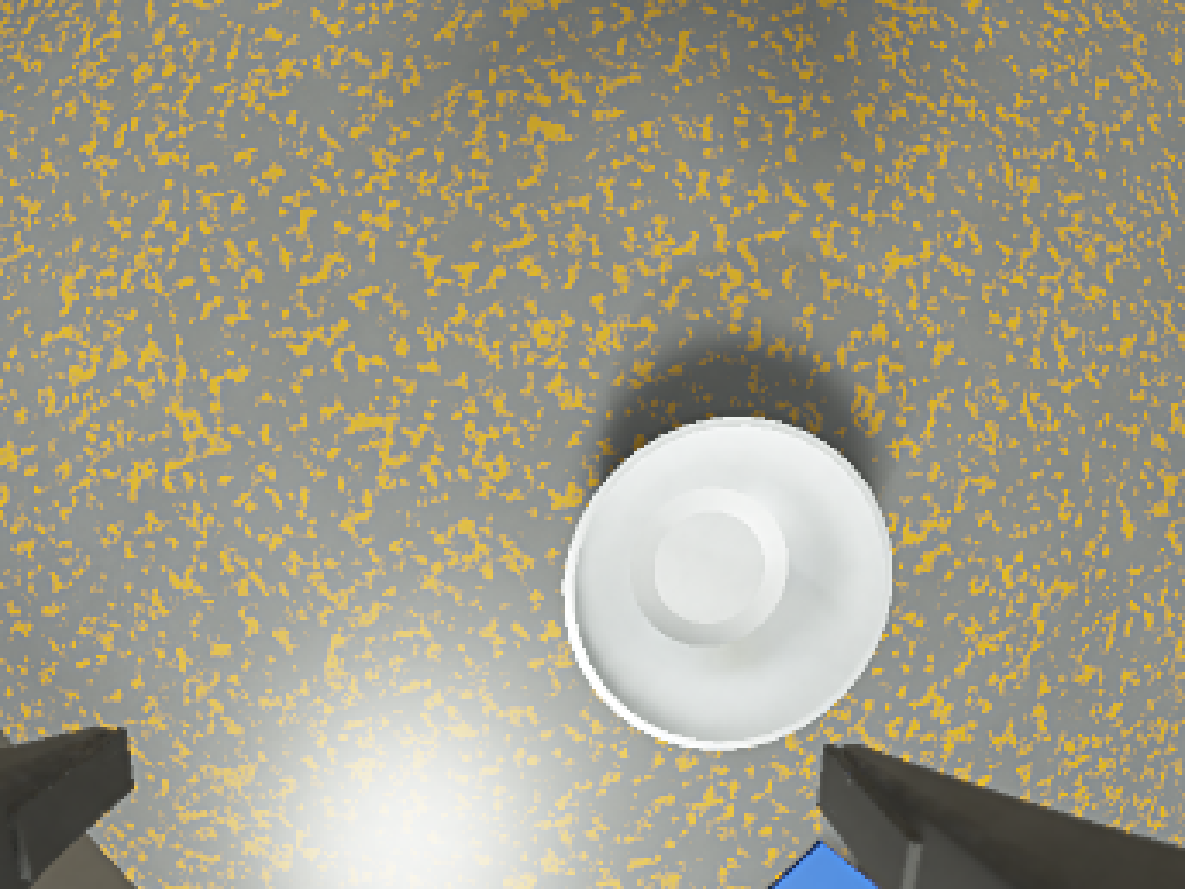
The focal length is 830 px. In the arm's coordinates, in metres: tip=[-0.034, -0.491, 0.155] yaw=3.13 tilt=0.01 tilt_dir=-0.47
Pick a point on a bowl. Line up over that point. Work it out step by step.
Bowl: pixel (728, 584)
Spot straight below the gripper: (512, 568)
Offset right in the picture ≈ 0.083 m
Offset up in the picture ≈ -0.007 m
Picture right, in the arm's axes = (cos(yaw), sin(yaw)) = (cos(3.13), sin(3.13)) = (-1.000, 0.012)
Picture up, in the arm's axes = (-sin(yaw), cos(yaw)) = (-0.012, -1.000)
Move = offset right × picture right + offset up × picture up = 0.083 × (-1.000, 0.012) + (-0.007) × (-0.012, -1.000) = (-0.083, 0.008) m
New position = tip + move = (-0.034, -0.491) + (-0.083, 0.008) = (-0.117, -0.483) m
Distance to move = √((-0.083)² + 0.008²) = 0.083 m
Lined up already (within 0.02 m)? 0.083 ≥ 0.02, so no
